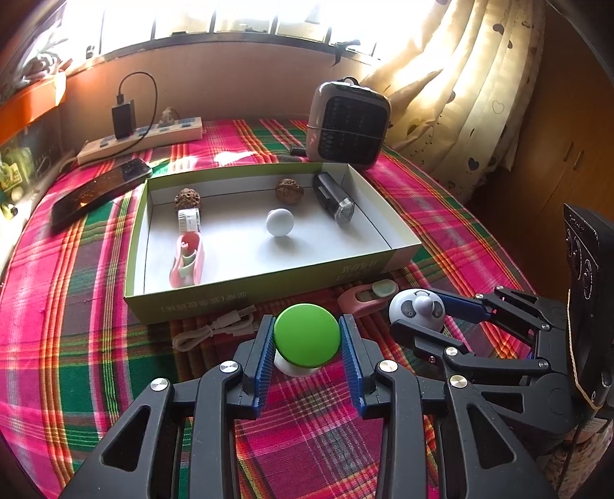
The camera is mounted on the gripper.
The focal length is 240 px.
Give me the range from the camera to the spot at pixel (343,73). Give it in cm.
About 45.8 centimetres.
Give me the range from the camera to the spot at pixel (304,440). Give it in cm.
About 11.3 centimetres.
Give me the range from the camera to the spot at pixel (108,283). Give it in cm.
About 14.8 centimetres.
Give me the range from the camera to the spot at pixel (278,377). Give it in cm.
About 13.9 centimetres.
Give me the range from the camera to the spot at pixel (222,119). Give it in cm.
About 46.2 centimetres.
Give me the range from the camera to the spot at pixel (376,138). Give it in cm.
About 30.5 centimetres.
